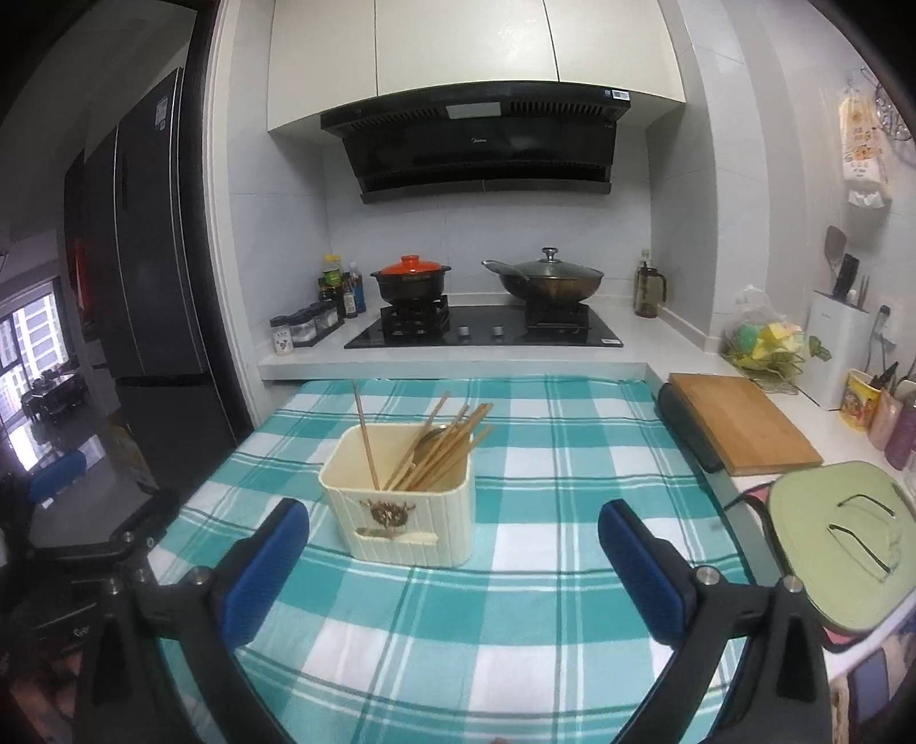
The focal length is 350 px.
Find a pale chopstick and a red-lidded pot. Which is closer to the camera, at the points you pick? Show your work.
Pale chopstick: at (376, 479), depth ≈ 42.5 cm
Red-lidded pot: at (415, 280), depth ≈ 97.6 cm
Compare the depths: 42.5 < 97.6
Closer: pale chopstick
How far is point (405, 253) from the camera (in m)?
1.267
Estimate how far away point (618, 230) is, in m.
1.091
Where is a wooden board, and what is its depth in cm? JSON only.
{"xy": [751, 435], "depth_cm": 40.0}
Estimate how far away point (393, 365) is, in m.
0.840
